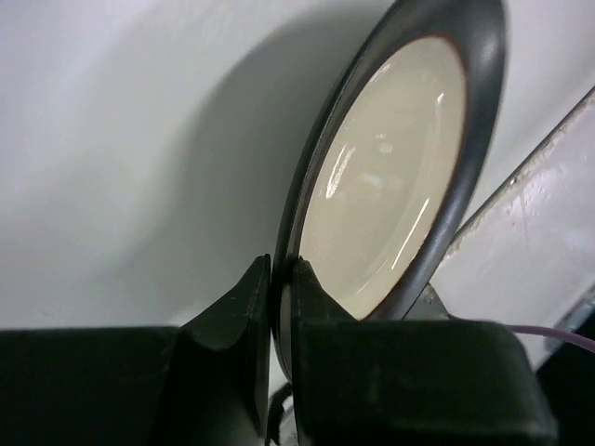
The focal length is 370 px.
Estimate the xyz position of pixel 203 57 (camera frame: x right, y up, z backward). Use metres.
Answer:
(-0.041, 0.069, -0.151)

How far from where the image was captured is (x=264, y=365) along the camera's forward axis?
92 millimetres

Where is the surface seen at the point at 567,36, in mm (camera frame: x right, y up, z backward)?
(207, 145, -281)

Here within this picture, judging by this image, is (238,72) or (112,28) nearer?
(112,28)

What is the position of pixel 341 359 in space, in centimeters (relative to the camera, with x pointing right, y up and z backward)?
(0.4, -1.2, -3.2)

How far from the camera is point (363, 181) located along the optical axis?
18.9 centimetres

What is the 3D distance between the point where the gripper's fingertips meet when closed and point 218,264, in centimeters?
6.7

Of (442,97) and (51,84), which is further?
(442,97)

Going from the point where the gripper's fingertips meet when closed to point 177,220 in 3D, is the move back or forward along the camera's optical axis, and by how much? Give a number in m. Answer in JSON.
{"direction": "forward", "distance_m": 0.029}

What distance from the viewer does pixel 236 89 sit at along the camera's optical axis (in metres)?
0.17

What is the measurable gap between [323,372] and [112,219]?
0.514ft

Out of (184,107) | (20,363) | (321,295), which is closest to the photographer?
(20,363)

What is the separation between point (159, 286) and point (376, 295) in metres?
0.13

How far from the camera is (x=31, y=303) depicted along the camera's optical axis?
0.523 feet

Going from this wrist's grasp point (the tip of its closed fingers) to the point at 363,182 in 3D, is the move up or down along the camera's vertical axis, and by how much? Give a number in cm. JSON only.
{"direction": "up", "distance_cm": 4.0}

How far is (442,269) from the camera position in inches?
13.18

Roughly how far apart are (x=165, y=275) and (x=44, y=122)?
0.291ft

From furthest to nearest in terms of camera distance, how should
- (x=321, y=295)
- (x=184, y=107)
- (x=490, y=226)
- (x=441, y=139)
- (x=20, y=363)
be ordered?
(x=490, y=226) > (x=441, y=139) > (x=184, y=107) > (x=321, y=295) > (x=20, y=363)

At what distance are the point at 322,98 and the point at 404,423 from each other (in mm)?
181

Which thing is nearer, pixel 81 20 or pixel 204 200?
pixel 81 20

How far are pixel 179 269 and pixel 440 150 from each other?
165 mm

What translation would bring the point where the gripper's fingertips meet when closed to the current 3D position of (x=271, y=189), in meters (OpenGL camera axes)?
(-0.010, 0.037, -0.050)

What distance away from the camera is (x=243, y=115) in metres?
0.17

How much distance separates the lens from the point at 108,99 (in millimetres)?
140

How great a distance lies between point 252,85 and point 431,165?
118mm

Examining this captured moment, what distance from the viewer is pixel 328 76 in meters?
0.19

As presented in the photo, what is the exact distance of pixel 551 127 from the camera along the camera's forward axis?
0.33 m
